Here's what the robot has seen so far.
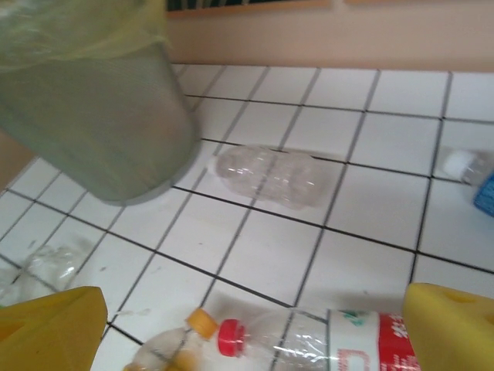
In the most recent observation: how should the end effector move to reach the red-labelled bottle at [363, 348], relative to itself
Looks like 85 mm right, 137 mm down and 82 mm forward.
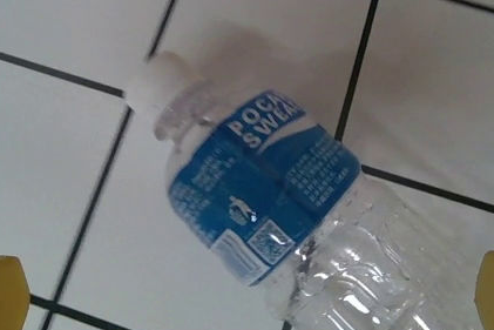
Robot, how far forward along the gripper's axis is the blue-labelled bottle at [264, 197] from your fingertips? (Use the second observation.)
Roughly 54 mm.
